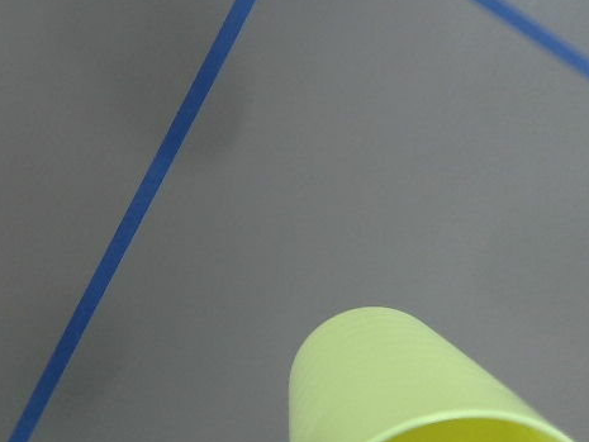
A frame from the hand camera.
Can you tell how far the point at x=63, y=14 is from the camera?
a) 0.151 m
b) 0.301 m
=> b
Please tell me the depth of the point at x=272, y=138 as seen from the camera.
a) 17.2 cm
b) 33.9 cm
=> b
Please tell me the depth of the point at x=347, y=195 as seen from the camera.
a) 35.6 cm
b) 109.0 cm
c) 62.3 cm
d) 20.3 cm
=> a
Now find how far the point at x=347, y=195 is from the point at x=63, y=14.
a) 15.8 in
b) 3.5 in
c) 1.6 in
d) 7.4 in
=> d
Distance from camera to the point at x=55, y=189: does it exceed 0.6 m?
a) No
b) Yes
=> a
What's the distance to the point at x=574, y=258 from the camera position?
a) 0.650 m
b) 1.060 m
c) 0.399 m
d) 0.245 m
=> c
